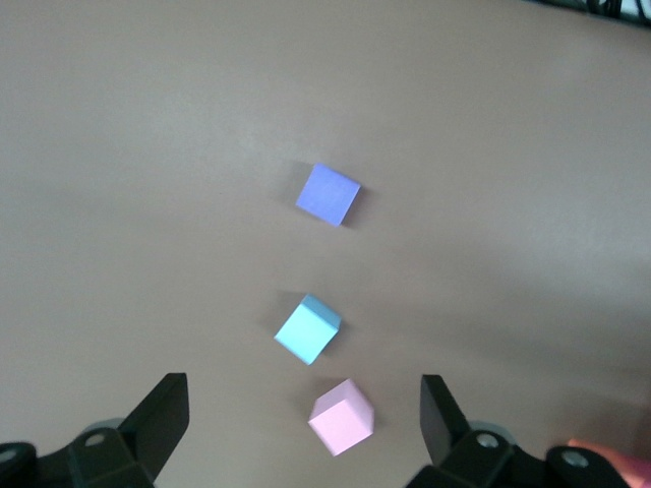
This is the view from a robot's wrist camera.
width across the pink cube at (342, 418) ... 8.3 cm
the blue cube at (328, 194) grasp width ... 6.1 cm
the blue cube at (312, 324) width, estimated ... 5.9 cm
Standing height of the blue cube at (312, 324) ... 5.9 cm
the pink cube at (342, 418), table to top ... 6.3 cm
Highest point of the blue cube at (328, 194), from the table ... 5.8 cm
